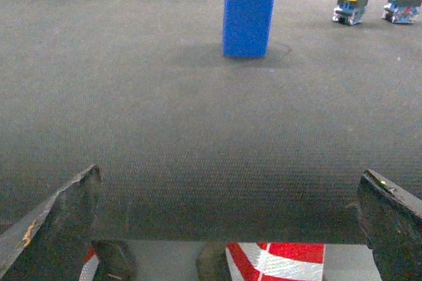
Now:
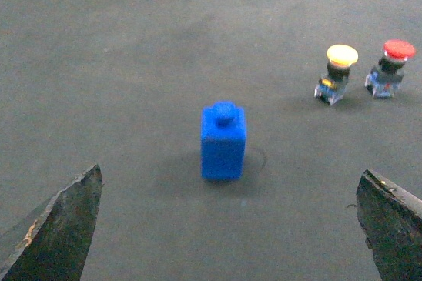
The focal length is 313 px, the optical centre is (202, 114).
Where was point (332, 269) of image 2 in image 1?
[380, 110]
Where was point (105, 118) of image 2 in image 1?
[117, 25]
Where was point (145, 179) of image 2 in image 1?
[160, 55]
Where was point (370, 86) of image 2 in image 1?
[389, 15]
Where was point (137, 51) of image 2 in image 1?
out of view
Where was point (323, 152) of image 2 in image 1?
[349, 47]
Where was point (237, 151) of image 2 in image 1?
[265, 9]
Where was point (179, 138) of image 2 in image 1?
[195, 36]
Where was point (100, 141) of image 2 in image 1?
[111, 36]
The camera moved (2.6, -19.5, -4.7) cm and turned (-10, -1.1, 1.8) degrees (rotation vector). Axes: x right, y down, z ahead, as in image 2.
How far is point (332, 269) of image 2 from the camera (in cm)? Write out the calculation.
Same point in image 1: (380, 110)
Lens distortion: small
With the camera's turn undone = (380, 110) rotated by (10, 1.1, -1.8) degrees = (391, 48)
Disparity in y = 48 - 269 = -221 px
Pixels from centre = 48 - 114 = -66 px
Depth = (focal length * move down - pixels from centre * move ahead) / disparity = (313 * (-19.5) - (-66) * (-4.7)) / (-221) = (-6103.5 - 310.2) / (-221) = -6413.7 / (-221) = 29.0 cm
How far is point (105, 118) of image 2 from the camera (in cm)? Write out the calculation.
Same point in image 1: (117, 25)
Lens distortion: small
With the camera's turn undone = (117, 25) rotated by (10, 1.1, -1.8) degrees = (114, -34)
Disparity in y = -34 - 118 = -152 px
Pixels from centre = -34 - 114 = -148 px
Depth = (focal length * move down - pixels from centre * move ahead) / disparity = (313 * (-19.5) - (-148) * (-4.7)) / (-152) = (-6103.5 - 695.6) / (-152) = -6799.1 / (-152) = 44.7 cm
